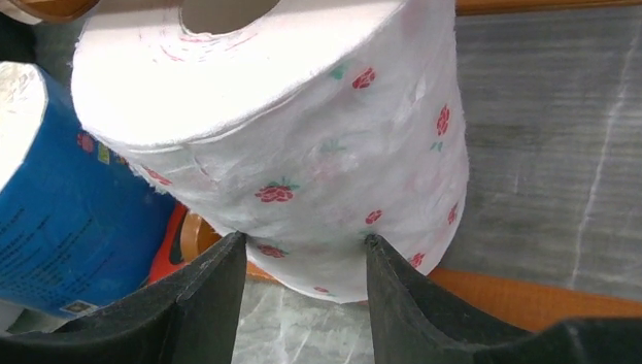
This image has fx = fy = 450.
From the camera, how far is the spot at pixel (x=396, y=267)? Tell me briefly.
Around 110 mm.
Depth-wise, how much farther is the spot at pixel (x=574, y=11) than the spot at pixel (x=447, y=1)? Tell me briefly.
The spot at pixel (x=574, y=11) sits 125 mm further back.
I want to know how far the spot at pixel (x=375, y=2) is from the camera. Tell me briefly.
97 mm.
Please estimate how far the spot at pixel (x=539, y=319) lies from the spot at pixel (x=375, y=2). Tell me briefly.
Close to 127 mm.
please estimate depth for the spot at pixel (x=539, y=319)
Tell me briefly.
The camera is 160 mm from the spot at pixel (x=539, y=319).
Camera-to-spot at pixel (x=492, y=231) range? Tell me briefly.
Close to 204 mm.
What depth would a depth sensor at the camera report for the spot at pixel (x=414, y=316)? Tell me briefly.
Depth: 79 mm.
Between the spot at pixel (x=574, y=11) and the spot at pixel (x=492, y=231), how far is it? Tell me briefly.
134 mm or so.
